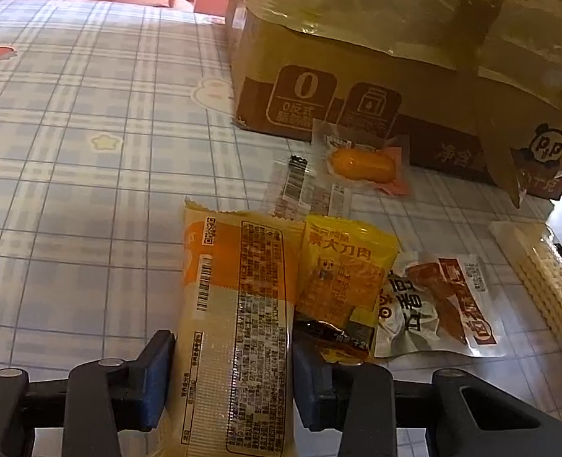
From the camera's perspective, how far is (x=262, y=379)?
0.129m

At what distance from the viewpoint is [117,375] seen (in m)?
0.095

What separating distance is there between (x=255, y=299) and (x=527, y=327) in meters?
0.178

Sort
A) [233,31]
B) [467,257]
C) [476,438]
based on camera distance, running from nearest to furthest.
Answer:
[476,438]
[467,257]
[233,31]

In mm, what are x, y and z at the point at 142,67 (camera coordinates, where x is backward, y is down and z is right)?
(-314, -118, -100)

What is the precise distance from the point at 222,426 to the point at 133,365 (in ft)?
0.109

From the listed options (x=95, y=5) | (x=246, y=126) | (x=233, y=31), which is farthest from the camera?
(x=95, y=5)

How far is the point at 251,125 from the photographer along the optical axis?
28.2 centimetres

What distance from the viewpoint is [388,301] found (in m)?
0.207

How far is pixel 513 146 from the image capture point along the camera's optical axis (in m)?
0.301

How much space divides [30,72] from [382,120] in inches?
9.46

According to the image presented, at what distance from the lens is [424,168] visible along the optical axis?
318 mm

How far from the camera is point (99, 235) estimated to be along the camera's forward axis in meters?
0.197

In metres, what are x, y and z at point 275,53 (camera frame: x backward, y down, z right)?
(-0.247, -0.098, -0.001)

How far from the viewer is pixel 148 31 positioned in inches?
14.44

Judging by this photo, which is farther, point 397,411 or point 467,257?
point 467,257

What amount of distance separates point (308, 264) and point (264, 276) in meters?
0.038

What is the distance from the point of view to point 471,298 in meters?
0.225

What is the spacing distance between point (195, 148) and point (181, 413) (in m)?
0.174

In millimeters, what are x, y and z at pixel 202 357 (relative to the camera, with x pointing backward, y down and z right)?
(-129, 37, -22)

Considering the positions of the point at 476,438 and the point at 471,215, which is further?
the point at 471,215

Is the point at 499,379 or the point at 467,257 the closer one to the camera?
the point at 499,379

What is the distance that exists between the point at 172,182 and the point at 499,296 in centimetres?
19.6
